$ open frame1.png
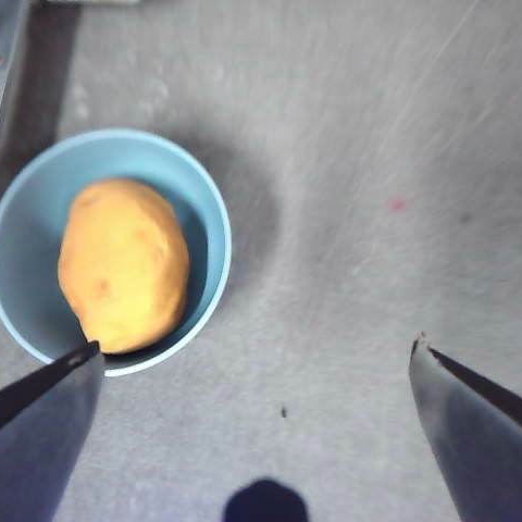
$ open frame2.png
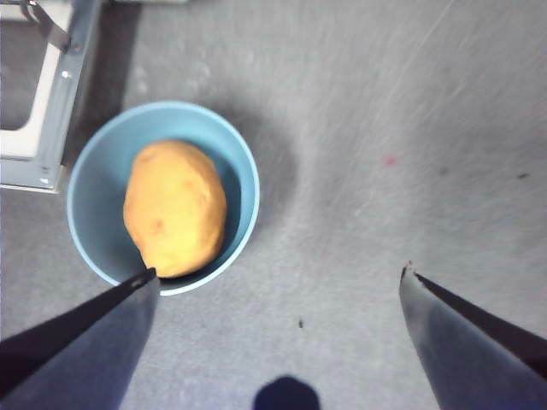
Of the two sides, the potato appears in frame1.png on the left.
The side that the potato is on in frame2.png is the left.
